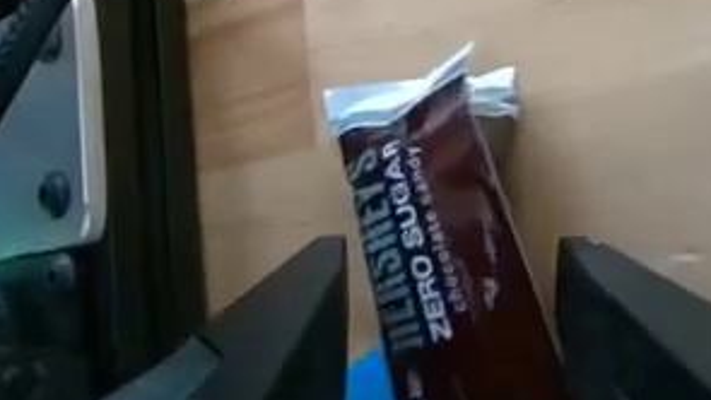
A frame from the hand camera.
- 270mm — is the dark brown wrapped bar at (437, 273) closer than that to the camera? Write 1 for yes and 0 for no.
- 1
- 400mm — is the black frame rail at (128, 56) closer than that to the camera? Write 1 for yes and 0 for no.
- 1
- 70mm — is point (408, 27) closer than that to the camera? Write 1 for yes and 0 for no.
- 0
